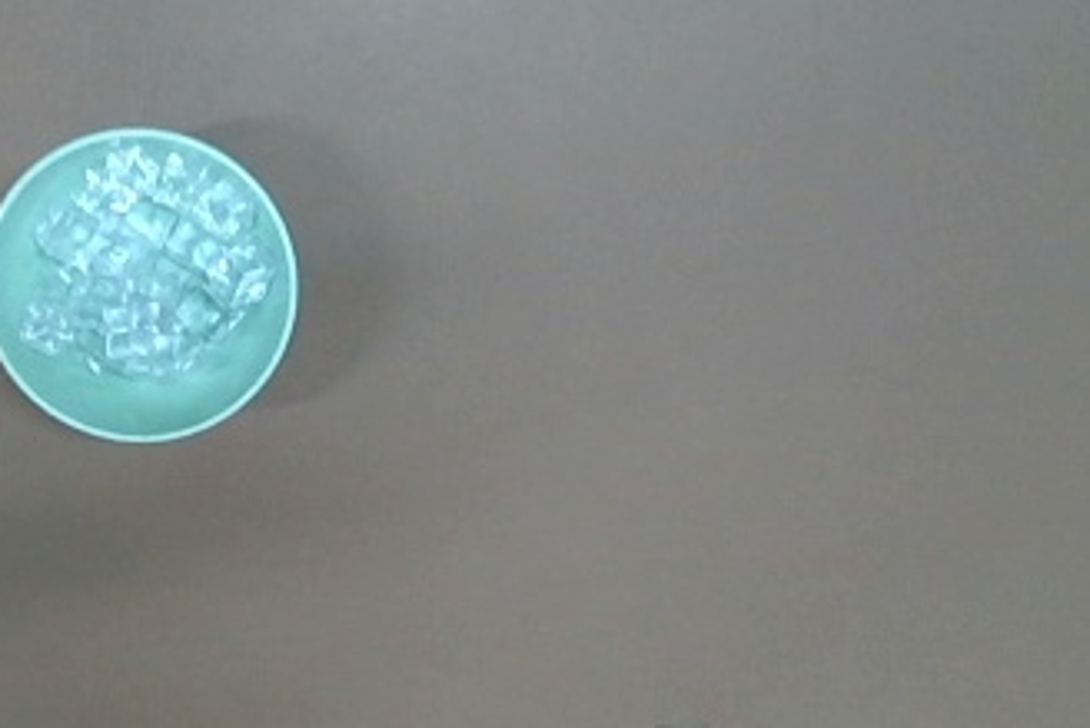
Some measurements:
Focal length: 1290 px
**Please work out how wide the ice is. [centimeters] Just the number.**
11.0

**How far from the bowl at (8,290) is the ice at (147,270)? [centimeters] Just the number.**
6.0

